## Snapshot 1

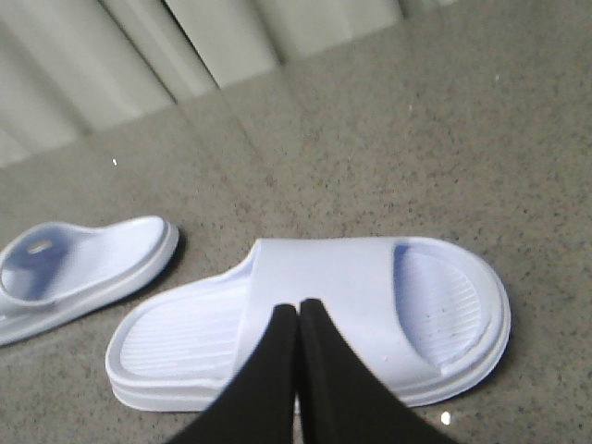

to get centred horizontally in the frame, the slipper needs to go right.
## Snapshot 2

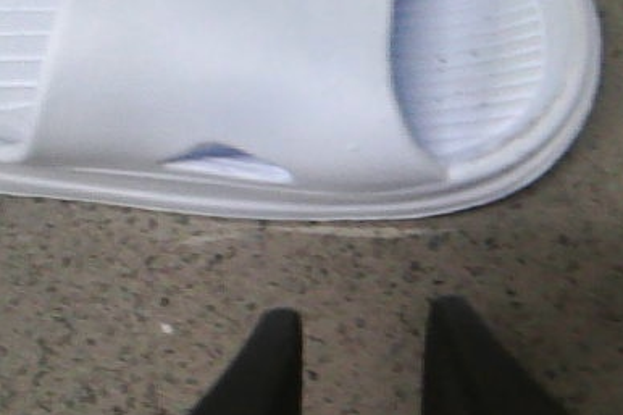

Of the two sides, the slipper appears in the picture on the left.
